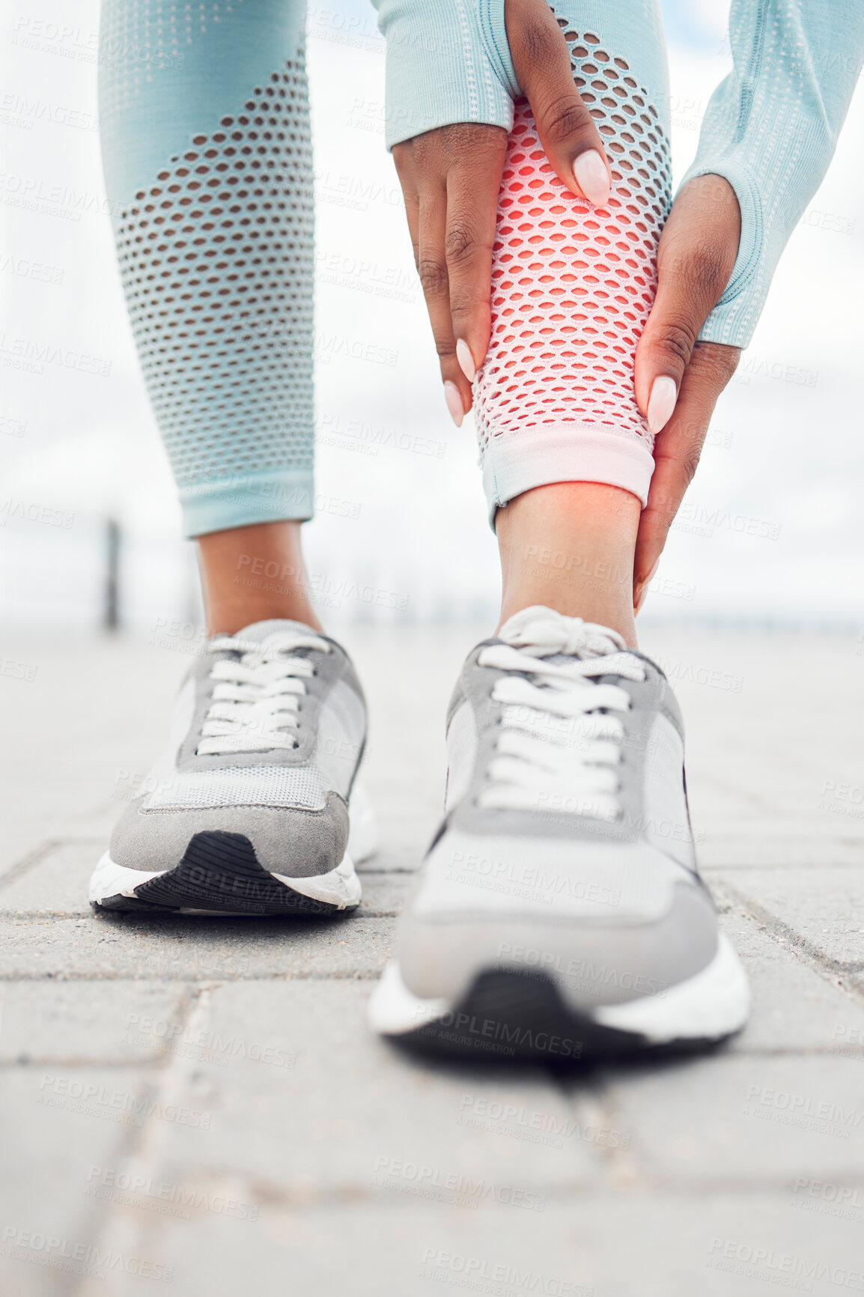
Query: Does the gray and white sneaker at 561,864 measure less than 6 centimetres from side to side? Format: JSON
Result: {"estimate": false}
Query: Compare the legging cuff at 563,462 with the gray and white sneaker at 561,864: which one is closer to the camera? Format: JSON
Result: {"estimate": "gray and white sneaker"}
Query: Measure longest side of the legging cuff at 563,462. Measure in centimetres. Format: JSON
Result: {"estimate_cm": 7.3}
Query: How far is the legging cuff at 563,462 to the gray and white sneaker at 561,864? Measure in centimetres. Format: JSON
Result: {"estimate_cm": 18.5}
